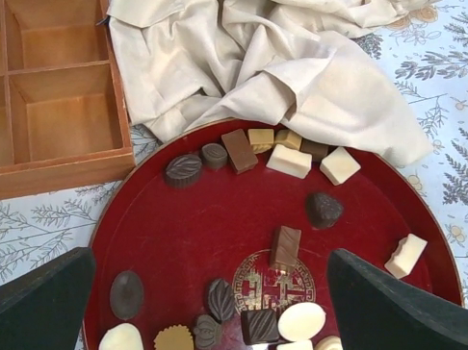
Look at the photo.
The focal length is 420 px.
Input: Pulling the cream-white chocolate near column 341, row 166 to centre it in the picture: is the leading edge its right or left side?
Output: Left
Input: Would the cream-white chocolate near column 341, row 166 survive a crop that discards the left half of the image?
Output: Yes
